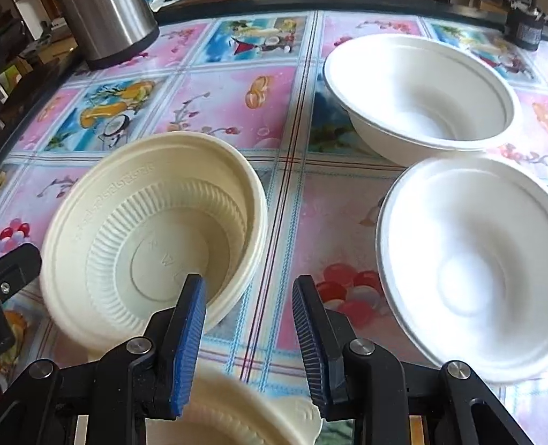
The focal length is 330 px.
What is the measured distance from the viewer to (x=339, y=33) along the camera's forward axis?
0.349 m

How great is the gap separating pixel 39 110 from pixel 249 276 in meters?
0.428

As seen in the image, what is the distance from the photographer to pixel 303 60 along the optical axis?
319mm

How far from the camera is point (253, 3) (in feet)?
1.418

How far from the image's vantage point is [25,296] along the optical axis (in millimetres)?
208

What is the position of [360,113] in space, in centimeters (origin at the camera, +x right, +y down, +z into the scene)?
(5.2, -6.3, 18.2)

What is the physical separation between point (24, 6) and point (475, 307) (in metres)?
3.350

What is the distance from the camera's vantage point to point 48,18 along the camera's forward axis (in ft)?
6.332

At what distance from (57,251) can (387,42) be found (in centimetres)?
29.9

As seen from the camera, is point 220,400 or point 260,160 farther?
point 260,160

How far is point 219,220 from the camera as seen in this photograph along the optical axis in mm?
217

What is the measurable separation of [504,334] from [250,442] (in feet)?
0.503

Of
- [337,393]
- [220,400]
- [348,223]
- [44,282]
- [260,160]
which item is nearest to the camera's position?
[337,393]

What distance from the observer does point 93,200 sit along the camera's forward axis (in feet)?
0.663

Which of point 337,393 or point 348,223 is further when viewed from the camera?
point 348,223

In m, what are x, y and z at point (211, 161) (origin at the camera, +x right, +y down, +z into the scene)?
(-0.039, -0.038, 0.200)

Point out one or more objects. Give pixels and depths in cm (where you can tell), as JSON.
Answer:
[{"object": "small black cylinder", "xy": [527, 25]}, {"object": "cream ribbed bowl", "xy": [155, 232], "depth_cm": 22.3}]

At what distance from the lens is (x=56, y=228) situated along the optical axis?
0.181 metres
